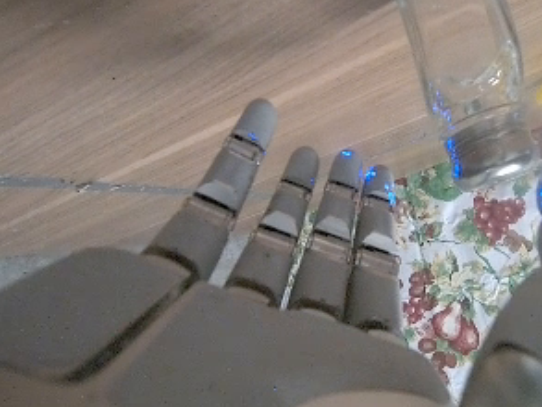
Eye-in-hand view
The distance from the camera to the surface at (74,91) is 231 mm.
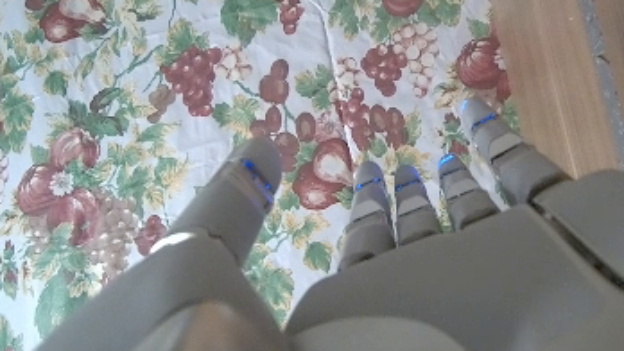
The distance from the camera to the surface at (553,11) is 272 mm.
